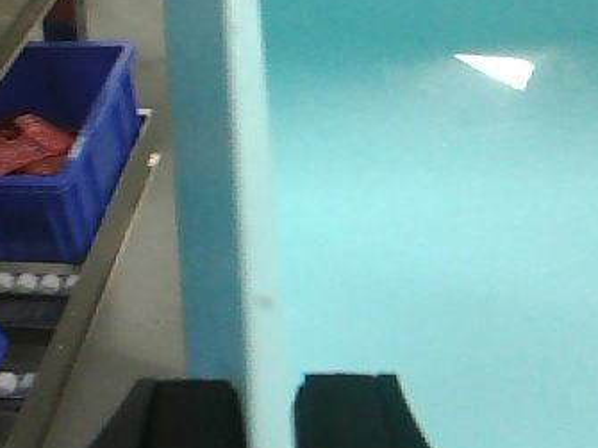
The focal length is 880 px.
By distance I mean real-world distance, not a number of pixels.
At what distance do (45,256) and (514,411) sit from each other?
3.734ft

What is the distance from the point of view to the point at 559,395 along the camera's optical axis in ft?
0.713

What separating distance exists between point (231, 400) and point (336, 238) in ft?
0.401

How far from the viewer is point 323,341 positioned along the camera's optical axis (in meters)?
0.200

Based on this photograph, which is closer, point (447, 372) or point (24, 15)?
point (447, 372)

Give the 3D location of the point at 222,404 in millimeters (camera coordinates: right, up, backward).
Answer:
(-9, -21, -106)

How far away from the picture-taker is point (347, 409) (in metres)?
0.102

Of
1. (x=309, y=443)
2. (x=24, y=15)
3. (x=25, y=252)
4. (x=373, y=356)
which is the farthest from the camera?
(x=25, y=252)

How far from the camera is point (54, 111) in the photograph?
144.9 centimetres

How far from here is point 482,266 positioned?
0.223 m

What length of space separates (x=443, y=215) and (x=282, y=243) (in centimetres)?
4.4

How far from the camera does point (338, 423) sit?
10.0cm

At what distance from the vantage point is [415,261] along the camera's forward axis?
222 mm

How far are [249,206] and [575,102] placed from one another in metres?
0.151

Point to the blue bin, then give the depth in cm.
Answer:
(557,238), 22.5 cm

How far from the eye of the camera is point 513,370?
0.693 feet

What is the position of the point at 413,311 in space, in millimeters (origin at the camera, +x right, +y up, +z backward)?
(26, -20, -208)

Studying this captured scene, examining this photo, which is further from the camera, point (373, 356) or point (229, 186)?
point (373, 356)
